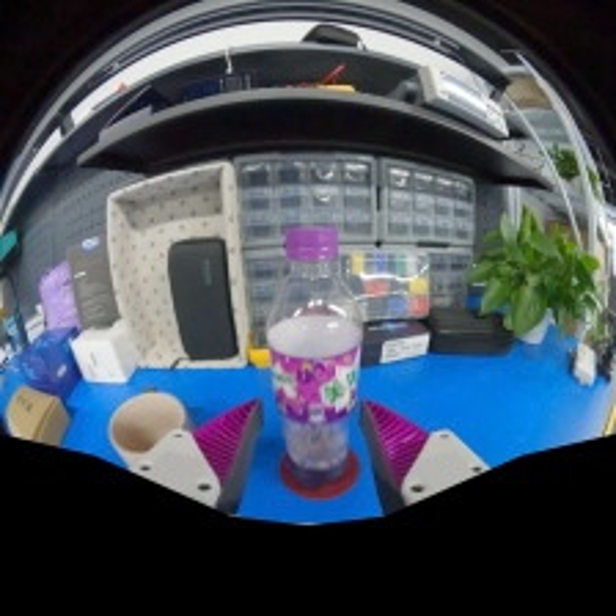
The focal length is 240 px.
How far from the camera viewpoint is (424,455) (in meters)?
0.077

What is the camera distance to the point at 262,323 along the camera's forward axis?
0.495 meters

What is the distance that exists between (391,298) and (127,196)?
0.538 m

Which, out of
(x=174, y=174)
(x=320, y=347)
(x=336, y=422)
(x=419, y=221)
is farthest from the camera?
(x=419, y=221)

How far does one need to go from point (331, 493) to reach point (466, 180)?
653mm

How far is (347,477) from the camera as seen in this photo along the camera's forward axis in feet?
0.668

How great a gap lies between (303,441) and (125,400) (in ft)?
1.155

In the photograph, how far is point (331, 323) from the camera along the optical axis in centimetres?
12.3

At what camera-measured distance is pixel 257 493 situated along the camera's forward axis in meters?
0.188

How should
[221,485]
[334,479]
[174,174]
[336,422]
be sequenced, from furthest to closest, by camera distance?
1. [174,174]
2. [334,479]
3. [336,422]
4. [221,485]

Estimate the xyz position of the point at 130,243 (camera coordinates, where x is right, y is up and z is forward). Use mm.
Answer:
(-354, 126, 366)

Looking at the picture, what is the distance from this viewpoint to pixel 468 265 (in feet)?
1.670

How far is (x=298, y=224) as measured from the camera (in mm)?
440

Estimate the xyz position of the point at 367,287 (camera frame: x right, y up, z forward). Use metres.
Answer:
(0.109, 0.037, 0.440)

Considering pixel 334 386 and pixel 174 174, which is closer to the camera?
pixel 334 386

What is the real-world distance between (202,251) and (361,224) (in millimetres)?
301

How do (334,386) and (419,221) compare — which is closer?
(334,386)

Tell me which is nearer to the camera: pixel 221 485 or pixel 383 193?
pixel 221 485

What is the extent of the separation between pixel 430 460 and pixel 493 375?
0.395 meters

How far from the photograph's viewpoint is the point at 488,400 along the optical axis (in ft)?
0.909

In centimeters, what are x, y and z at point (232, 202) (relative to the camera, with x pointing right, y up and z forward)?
(-11.5, 15.7, 32.4)

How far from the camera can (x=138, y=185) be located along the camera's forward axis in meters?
0.282

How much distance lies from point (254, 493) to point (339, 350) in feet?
0.643
